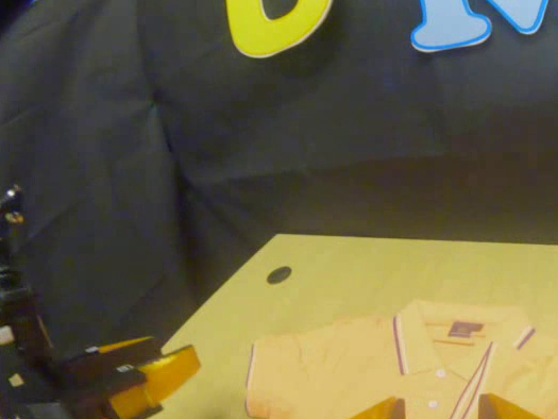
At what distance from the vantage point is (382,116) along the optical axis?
522mm

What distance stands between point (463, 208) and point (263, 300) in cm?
39.8

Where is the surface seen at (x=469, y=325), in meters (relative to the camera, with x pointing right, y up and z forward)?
(0.223, -0.162, 0.342)

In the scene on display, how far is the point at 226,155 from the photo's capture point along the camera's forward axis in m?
0.848

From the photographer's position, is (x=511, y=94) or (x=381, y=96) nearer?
(x=511, y=94)

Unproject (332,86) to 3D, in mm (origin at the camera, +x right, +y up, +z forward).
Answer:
(73, 243, 563)

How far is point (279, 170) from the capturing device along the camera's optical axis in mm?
746

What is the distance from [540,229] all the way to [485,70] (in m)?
0.298

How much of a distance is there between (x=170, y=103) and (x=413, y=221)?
78.7 cm

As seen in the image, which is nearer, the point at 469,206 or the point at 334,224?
the point at 469,206

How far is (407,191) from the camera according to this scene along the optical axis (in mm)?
553

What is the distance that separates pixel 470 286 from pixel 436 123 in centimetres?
28.5

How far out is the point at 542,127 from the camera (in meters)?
0.348

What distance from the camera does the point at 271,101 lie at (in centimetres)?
67.2

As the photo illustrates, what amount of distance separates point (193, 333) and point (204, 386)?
159mm

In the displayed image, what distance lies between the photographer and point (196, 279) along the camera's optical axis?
1.225 metres

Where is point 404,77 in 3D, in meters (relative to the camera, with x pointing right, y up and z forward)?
(0.168, 0.236, 0.466)

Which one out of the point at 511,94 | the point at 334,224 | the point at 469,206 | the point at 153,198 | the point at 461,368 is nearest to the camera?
the point at 461,368

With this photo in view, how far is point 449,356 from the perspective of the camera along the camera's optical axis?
0.314 meters

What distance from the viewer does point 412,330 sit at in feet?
1.236

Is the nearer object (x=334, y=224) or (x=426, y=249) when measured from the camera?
(x=426, y=249)

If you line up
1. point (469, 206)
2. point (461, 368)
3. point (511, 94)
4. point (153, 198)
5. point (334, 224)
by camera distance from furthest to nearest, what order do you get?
point (153, 198) → point (334, 224) → point (469, 206) → point (511, 94) → point (461, 368)

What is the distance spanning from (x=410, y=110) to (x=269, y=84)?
1.008 feet
